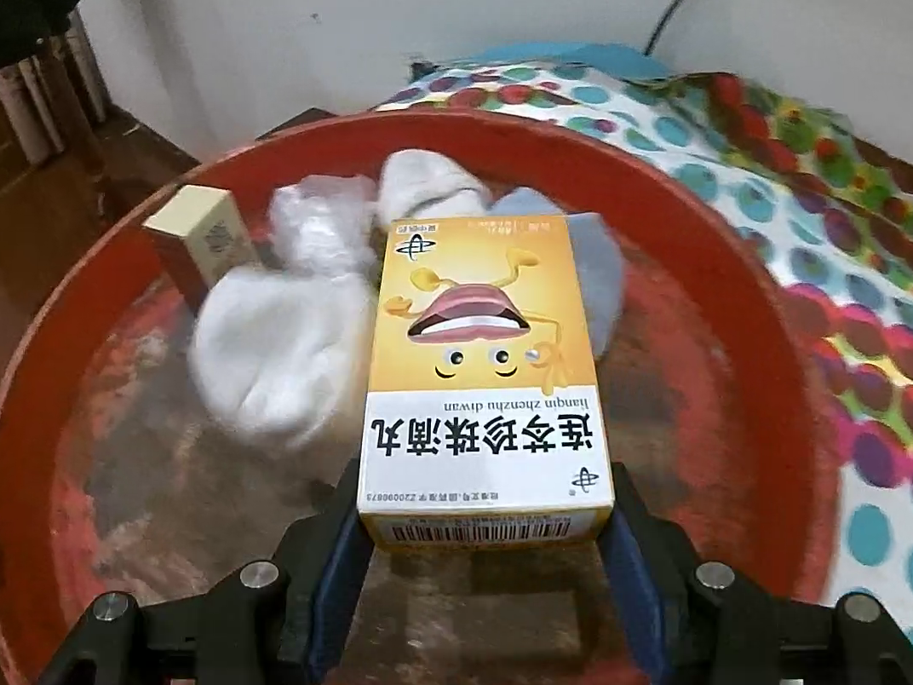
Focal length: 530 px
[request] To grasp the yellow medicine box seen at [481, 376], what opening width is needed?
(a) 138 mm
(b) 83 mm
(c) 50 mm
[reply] (c) 50 mm
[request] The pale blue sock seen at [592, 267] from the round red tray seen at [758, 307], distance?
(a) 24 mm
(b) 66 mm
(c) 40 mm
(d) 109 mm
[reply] (b) 66 mm
